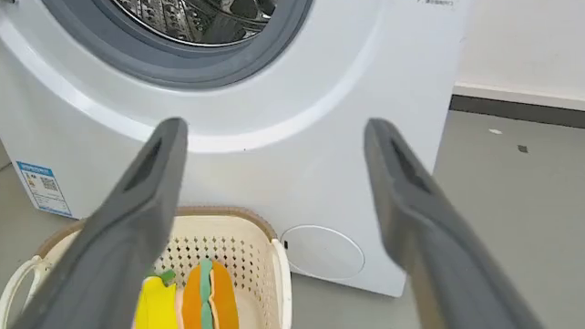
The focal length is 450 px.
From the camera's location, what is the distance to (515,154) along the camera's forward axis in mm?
911

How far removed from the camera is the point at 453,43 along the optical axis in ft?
1.248

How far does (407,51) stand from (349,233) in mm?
261

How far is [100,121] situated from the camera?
566 millimetres

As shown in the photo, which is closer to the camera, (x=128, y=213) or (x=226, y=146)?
(x=128, y=213)

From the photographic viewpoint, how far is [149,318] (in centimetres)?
55.4

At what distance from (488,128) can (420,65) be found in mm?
647

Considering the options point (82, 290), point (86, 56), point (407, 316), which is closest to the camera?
point (82, 290)

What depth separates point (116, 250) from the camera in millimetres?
75

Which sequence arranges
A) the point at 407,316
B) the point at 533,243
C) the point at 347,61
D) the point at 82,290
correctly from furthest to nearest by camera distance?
the point at 533,243 → the point at 407,316 → the point at 347,61 → the point at 82,290

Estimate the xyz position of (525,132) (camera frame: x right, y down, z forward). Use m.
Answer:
(0.490, -0.069, 0.964)

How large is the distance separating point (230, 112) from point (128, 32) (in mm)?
179

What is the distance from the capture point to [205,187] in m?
0.590

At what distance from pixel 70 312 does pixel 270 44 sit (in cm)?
40.6

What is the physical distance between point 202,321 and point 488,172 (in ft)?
1.968

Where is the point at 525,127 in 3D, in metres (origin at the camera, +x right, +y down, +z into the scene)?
(0.498, -0.082, 0.978)

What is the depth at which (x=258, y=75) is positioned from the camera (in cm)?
47.8

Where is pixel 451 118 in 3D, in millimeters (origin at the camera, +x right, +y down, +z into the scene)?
(347, -101, 994)

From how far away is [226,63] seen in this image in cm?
47.6

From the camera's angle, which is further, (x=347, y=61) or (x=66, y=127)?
(x=66, y=127)

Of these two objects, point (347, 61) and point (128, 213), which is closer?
point (128, 213)

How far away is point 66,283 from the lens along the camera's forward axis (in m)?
0.068

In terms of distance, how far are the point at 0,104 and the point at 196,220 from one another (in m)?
0.322
